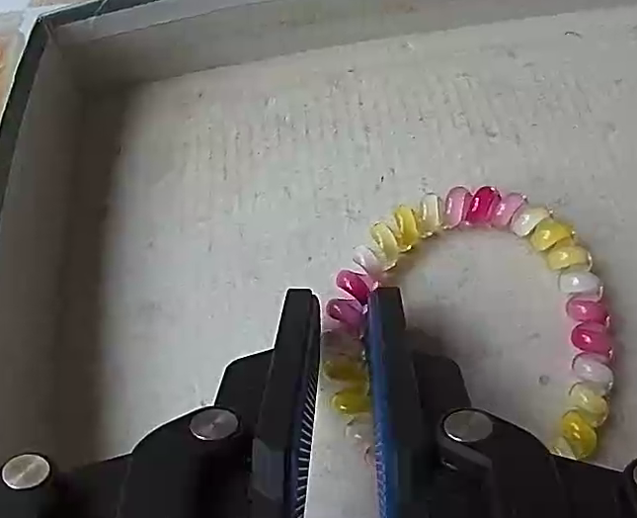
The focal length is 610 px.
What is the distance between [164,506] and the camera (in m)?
0.065

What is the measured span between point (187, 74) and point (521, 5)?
0.340 ft

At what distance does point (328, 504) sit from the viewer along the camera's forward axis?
122 millimetres

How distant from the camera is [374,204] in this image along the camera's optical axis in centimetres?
14.9

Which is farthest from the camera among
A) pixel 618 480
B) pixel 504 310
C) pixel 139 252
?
pixel 139 252

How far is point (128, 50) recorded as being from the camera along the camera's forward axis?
16.4 centimetres

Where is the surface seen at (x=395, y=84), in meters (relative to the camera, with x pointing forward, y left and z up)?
(0.164, -0.021, 0.048)

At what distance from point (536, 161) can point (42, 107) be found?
131 mm

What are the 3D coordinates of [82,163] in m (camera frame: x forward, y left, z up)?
(0.163, 0.068, 0.025)

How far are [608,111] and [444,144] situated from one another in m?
0.048

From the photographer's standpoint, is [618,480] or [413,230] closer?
[618,480]

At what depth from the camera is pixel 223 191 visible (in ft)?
0.518

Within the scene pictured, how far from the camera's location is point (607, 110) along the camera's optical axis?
15.0cm

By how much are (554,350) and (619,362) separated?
1.6cm

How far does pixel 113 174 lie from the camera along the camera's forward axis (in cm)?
16.5

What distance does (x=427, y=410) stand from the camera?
3.39 inches
